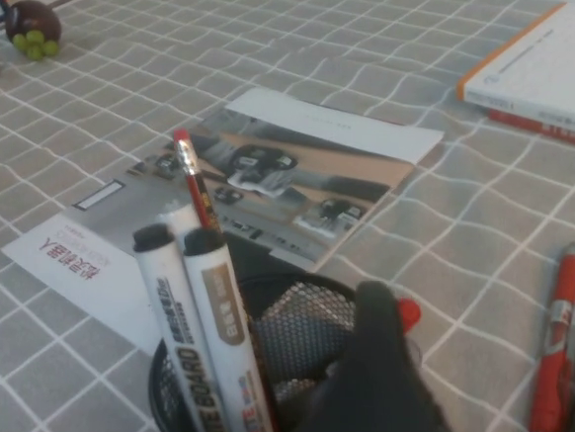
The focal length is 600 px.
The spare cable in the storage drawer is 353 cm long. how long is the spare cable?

353 cm

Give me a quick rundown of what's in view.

A black mesh cup holding whiteboard markers and a red pencil sits on a grey cloth with a white grid pattern. Behind it is a printed brochure with pictures on it, with a white and orange book or box at the upper right and a dark round item with green balls at the upper left. There's also a red object at the right edge, and a dark shape, possibly part of the gripper, in front of the cup.

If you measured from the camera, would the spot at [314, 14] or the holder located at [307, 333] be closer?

the holder located at [307, 333]

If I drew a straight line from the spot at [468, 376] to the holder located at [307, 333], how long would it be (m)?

0.11 m

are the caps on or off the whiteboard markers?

on

